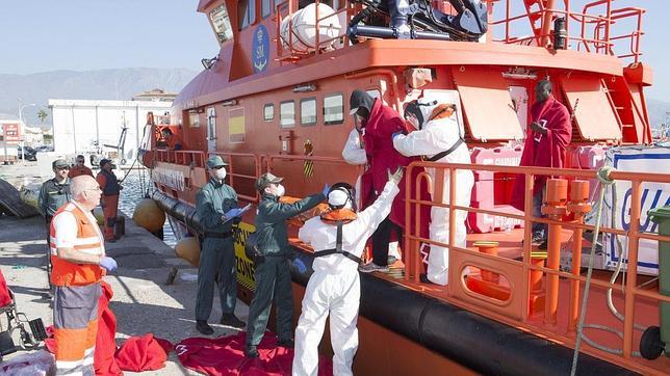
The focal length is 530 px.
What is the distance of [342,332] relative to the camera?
12.6 ft

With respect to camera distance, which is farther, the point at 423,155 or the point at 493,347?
the point at 423,155

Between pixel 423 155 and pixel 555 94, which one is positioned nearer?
pixel 423 155

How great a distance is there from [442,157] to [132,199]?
24.4 m

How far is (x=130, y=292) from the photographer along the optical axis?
6535 mm

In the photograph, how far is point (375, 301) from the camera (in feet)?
13.4

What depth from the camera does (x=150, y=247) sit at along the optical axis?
9.38 m

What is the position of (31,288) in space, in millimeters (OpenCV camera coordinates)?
(-3878, 1284, 6738)

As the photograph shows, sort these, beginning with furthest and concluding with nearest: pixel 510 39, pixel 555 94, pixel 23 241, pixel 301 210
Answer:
pixel 23 241
pixel 510 39
pixel 555 94
pixel 301 210

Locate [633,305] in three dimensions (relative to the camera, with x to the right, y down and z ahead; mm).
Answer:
(1381, 547, 2441)

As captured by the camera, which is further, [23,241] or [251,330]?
[23,241]

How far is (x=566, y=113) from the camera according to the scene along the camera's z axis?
4637 mm

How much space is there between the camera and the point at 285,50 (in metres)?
6.28

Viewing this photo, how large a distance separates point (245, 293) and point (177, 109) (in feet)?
19.8

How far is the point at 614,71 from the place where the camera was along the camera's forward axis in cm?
604

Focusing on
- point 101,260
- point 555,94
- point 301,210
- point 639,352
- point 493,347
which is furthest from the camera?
point 555,94

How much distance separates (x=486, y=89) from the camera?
5.33m

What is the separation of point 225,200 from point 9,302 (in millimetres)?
2037

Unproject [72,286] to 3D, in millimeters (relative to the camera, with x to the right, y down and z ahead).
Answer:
(-1819, 681, 3648)

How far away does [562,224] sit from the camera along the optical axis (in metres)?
2.78

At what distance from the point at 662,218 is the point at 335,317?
2218 mm

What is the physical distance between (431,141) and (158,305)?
3.93m

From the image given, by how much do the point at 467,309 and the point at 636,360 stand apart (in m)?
1.06
